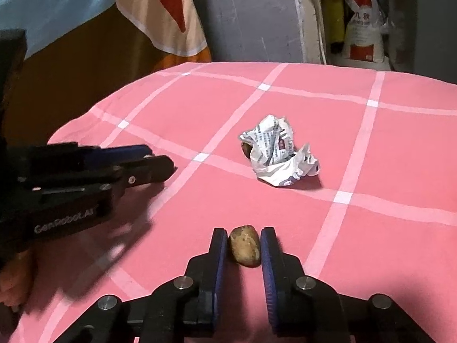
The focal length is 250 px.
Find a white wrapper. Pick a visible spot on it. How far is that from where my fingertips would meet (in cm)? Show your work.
Where the fingertips would meet: pixel (242, 239), depth ≈ 12.9 cm
White wrapper: pixel (277, 165), depth ≈ 15.1 cm
Ahead = object depth - fingertip depth = 15.1 - 12.9 = 2.2 cm
Right of the fingertips ≈ 2.2 cm
Down from the fingertips ≈ -4.0 cm
Distance = √(ahead² + right² + down²) = √(2.2² + 2.2² + (-4.0)²) = 5.1 cm
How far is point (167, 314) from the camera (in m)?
0.061
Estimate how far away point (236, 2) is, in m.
0.523
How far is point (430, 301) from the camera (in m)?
0.073
